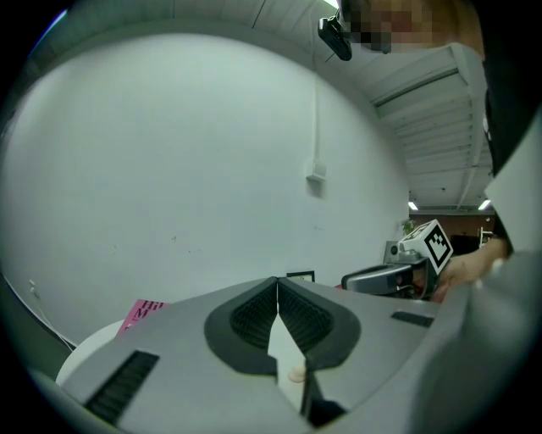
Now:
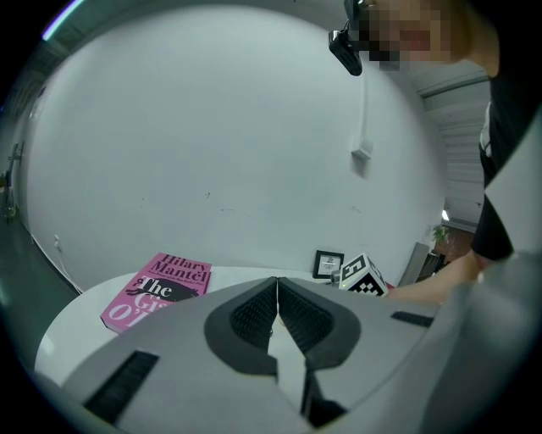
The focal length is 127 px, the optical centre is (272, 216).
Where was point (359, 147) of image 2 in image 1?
[312, 172]
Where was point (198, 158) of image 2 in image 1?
[161, 204]
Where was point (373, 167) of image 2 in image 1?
[329, 187]
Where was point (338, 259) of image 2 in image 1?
[309, 277]
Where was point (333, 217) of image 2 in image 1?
[296, 240]
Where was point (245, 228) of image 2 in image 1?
[214, 265]
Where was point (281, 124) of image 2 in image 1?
[236, 162]
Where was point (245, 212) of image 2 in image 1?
[211, 250]
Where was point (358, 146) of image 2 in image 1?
[312, 171]
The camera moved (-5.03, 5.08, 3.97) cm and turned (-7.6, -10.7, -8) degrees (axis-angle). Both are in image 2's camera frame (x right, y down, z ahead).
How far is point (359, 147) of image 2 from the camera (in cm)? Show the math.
Same point in image 1: (312, 172)
Lens distortion: too large to triangulate
Depth: about 41.2 cm
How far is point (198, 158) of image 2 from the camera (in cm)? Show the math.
Same point in image 1: (161, 204)
Lens distortion: too large to triangulate
Depth: about 35.5 cm
